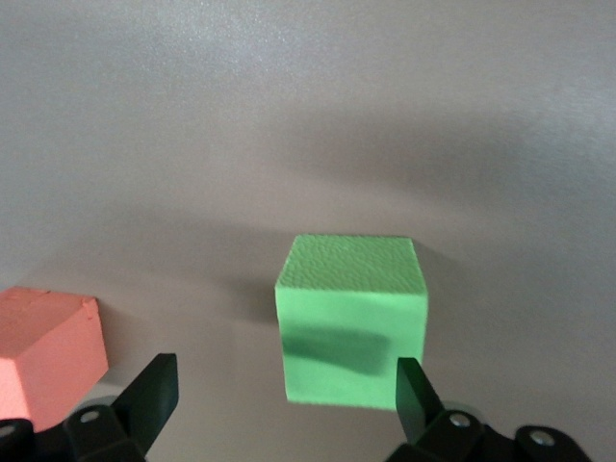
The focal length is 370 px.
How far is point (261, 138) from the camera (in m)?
0.187
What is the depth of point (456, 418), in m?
0.106
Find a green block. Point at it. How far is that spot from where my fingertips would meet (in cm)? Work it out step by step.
Where the fingertips would meet: pixel (287, 376), depth ≈ 16.4 cm
Green block: pixel (351, 294), depth ≈ 14.8 cm
Ahead = object depth − fingertip depth = 14.8 − 16.4 = -1.6 cm
Right of the fingertips ≈ 2.6 cm
Down from the fingertips ≈ -3.9 cm
Straight-line distance = √(ahead² + right² + down²) = √((-1.6)² + 2.6² + (-3.9)²) = 5.0 cm
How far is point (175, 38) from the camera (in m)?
0.175
